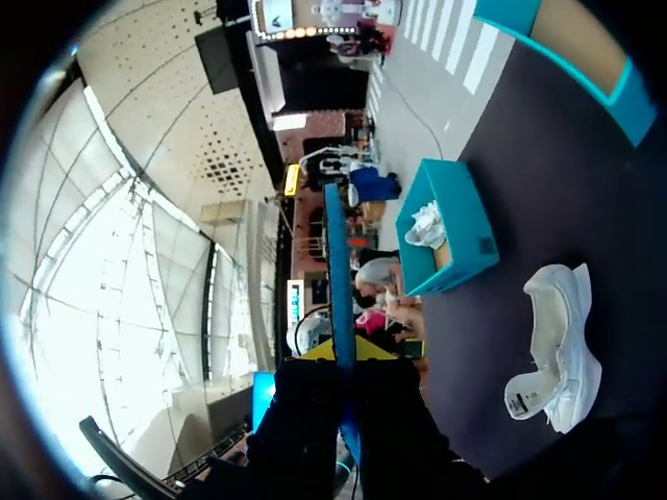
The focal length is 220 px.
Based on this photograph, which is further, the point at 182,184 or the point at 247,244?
the point at 247,244

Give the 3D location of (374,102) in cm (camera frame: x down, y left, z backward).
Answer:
(-391.2, -67.7, -456.5)

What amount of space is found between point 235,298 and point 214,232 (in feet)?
6.806

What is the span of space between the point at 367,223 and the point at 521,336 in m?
5.388

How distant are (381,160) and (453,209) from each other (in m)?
4.663

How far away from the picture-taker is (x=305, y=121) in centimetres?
578.2

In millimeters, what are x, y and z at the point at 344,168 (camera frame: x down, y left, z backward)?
(-2273, 92, -5346)

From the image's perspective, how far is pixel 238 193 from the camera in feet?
19.920

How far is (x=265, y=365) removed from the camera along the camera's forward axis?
5820 mm

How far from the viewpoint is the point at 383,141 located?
435.4 centimetres

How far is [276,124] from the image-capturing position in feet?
18.990

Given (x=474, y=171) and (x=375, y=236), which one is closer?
(x=474, y=171)

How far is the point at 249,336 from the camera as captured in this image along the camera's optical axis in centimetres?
587.7

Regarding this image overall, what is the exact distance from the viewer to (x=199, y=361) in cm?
422.9

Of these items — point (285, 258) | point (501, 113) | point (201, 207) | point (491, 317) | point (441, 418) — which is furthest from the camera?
point (285, 258)

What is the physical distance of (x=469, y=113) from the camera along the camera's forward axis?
135.9 centimetres

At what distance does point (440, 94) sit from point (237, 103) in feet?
18.617
